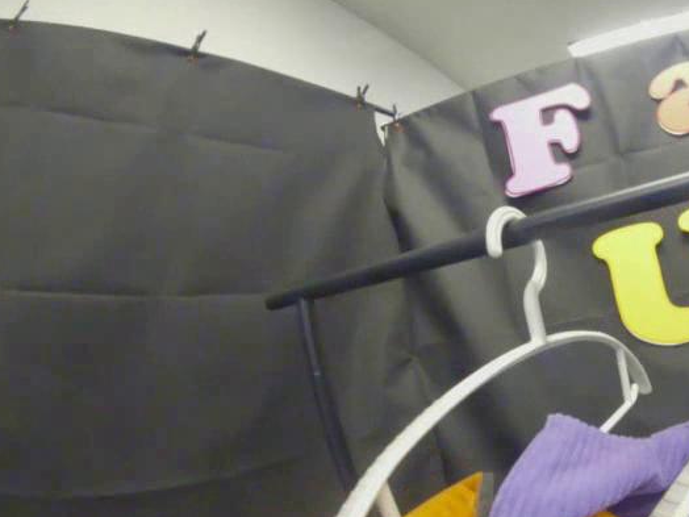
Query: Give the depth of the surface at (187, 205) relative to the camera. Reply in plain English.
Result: Roughly 88.2 centimeters.
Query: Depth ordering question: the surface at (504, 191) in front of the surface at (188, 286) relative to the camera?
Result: No
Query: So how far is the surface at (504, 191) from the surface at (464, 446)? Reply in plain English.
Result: About 72.9 centimeters.
